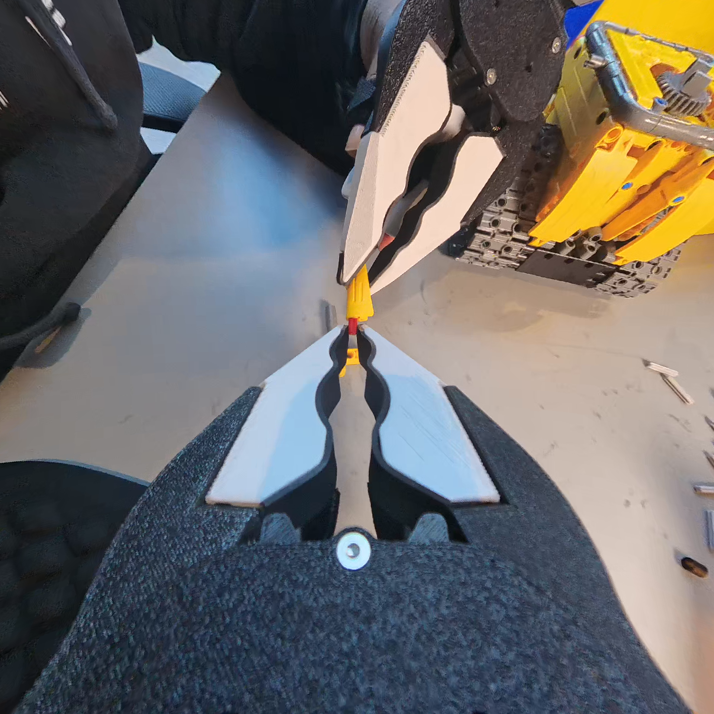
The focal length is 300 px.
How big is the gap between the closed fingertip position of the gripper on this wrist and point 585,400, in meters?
0.18

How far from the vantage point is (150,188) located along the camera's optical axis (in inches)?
8.40

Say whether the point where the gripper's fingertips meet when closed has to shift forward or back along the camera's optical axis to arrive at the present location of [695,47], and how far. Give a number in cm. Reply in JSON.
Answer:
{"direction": "forward", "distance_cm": 17.2}

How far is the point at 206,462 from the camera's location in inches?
2.80

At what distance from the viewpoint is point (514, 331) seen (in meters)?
0.22

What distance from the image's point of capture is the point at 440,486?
0.217ft

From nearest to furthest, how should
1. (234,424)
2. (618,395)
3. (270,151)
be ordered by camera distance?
(234,424) → (618,395) → (270,151)

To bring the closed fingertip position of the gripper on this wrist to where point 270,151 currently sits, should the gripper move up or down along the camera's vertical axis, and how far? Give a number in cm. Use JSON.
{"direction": "up", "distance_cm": 15.6}

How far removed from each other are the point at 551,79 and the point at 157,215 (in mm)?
244

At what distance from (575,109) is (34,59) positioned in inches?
10.75

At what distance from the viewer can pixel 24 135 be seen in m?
0.14

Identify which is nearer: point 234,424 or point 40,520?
point 234,424

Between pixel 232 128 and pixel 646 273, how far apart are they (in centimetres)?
34.2

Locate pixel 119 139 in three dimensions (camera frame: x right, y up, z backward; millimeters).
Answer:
(-142, 131, -180)

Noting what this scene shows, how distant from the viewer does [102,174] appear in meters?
0.17

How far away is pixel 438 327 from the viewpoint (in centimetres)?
21.3

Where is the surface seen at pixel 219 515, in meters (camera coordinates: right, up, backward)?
(-0.028, -0.032, -0.060)

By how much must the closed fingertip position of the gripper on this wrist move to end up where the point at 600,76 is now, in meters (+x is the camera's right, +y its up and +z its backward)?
(0.128, 0.133, -0.005)

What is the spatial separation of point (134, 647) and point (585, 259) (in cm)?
27.9

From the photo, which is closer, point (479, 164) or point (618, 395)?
point (479, 164)

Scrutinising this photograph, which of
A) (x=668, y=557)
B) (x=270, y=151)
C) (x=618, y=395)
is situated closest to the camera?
(x=668, y=557)

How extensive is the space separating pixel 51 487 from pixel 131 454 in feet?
0.10

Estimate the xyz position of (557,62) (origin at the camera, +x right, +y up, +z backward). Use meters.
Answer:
(0.098, 0.144, -0.147)

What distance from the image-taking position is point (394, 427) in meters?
0.08

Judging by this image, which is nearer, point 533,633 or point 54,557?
point 533,633

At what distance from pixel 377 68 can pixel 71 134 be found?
16.1cm

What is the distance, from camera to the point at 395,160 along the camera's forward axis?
133 mm
